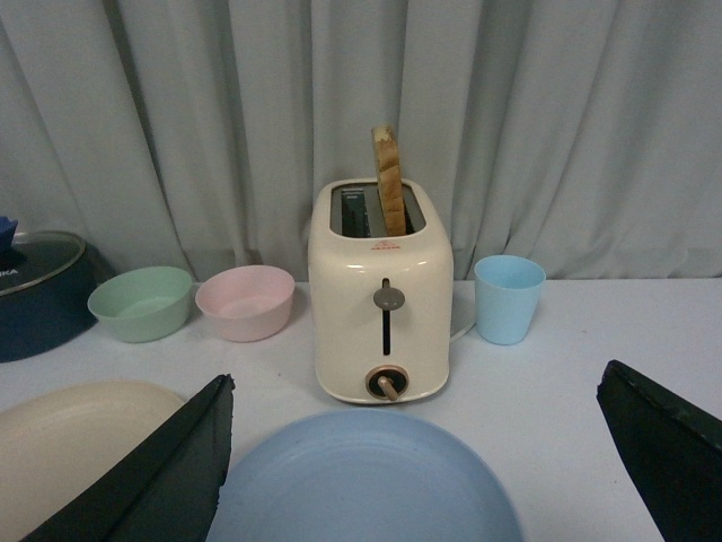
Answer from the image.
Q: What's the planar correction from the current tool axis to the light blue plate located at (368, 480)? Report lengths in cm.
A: Left by 0.3cm / down by 25.0cm.
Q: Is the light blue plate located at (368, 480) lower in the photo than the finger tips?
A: Yes.
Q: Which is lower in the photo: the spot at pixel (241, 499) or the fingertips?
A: The spot at pixel (241, 499).
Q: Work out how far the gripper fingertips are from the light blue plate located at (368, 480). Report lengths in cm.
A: Around 29.3cm.
